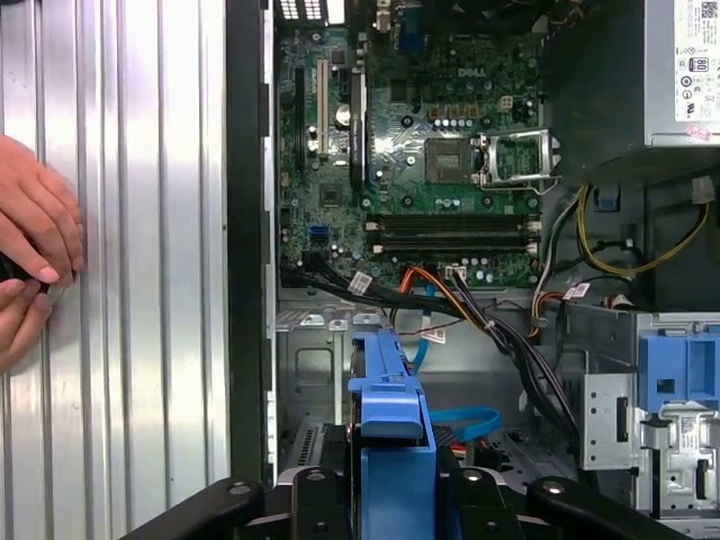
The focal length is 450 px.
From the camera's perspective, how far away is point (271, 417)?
0.27 m

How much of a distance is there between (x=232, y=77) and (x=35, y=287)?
11.38 inches

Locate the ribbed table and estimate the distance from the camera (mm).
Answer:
(136,224), 435 mm

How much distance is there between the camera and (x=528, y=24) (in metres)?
0.35

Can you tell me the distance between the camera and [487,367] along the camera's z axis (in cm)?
43.8

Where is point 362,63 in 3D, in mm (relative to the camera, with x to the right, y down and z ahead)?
(4, -171, 359)

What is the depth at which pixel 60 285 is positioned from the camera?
41.7 centimetres

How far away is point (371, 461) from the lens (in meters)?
0.13

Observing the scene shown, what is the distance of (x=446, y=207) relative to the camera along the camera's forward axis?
0.42 m

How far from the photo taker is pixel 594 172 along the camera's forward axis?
0.35m

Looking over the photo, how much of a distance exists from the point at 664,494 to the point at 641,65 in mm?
273

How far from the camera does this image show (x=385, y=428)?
0.13m

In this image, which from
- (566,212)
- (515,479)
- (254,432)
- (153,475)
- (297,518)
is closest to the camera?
(297,518)

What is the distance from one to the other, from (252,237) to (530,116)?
0.983 feet

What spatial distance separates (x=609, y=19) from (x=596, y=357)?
9.55 inches

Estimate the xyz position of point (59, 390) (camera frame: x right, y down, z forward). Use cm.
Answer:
(-29.4, 11.4, 43.6)

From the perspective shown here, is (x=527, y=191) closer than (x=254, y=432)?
No

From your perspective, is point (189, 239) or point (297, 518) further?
point (189, 239)
